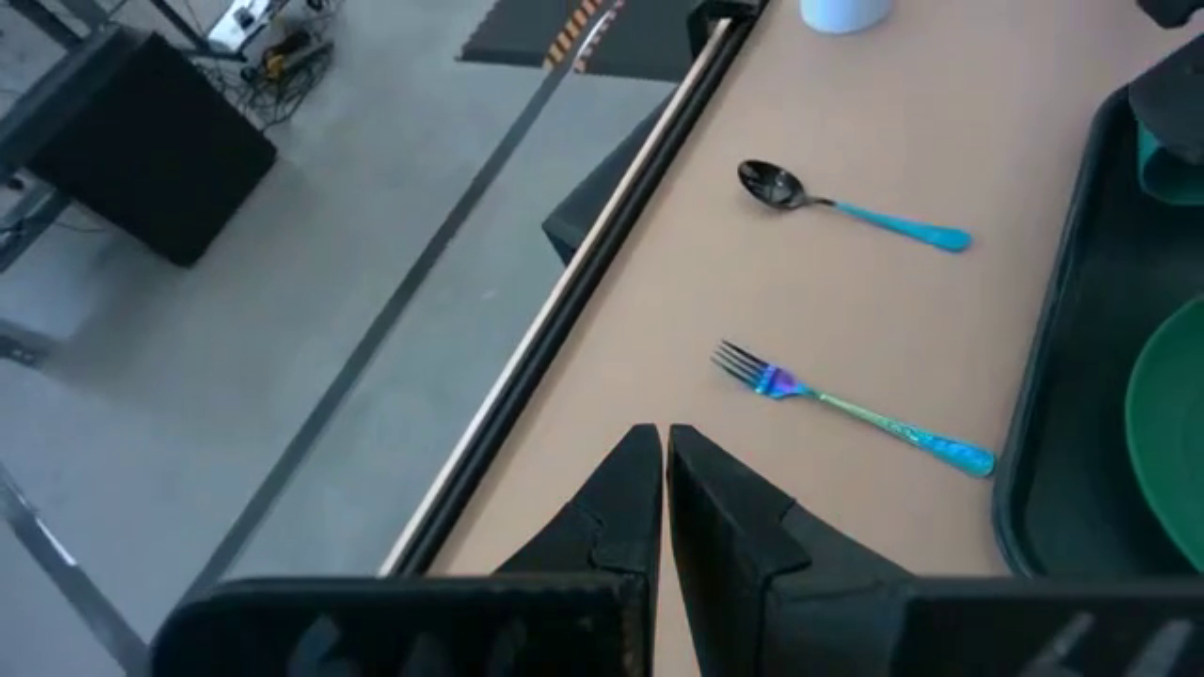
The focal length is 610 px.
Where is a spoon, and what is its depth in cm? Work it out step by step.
Pixel: (776, 187)
Edge pixels: (740, 174), (956, 251)
Size in pixels = √((956 - 740)² + (251 - 174)²) = 229 px
True size ≈ 19.2 cm
Depth = focal length · true size / size in pixels = 610 · 19.2 / 229 = 51.1 cm
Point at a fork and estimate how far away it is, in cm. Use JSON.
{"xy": [755, 373], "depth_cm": 48.7}
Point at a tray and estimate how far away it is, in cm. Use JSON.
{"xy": [1077, 523], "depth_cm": 37.7}
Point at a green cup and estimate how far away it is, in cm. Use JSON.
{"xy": [1172, 179], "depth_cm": 42.5}
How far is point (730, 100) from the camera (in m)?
0.647
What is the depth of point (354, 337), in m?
1.930
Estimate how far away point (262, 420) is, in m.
1.879
